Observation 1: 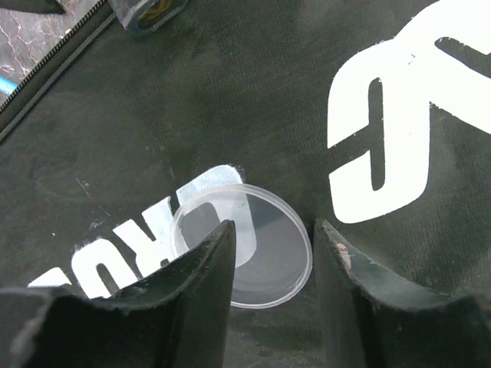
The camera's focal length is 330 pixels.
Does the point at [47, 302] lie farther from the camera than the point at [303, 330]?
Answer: No.
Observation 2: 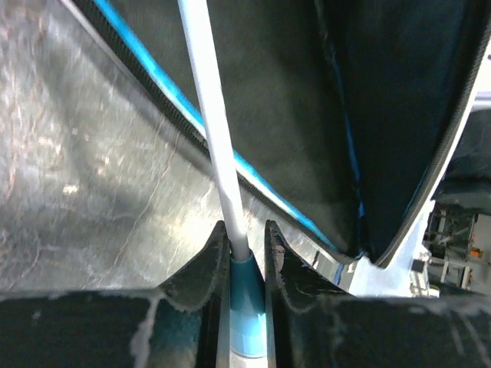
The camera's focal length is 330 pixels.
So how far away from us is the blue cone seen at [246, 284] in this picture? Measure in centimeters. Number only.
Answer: 11.7
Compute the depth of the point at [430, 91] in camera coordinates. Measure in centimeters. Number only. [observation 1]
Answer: 12.6
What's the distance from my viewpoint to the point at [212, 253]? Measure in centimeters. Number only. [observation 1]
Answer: 10.2
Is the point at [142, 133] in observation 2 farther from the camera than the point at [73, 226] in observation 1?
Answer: No.
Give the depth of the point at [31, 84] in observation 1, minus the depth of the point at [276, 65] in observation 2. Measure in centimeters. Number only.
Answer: -4.3
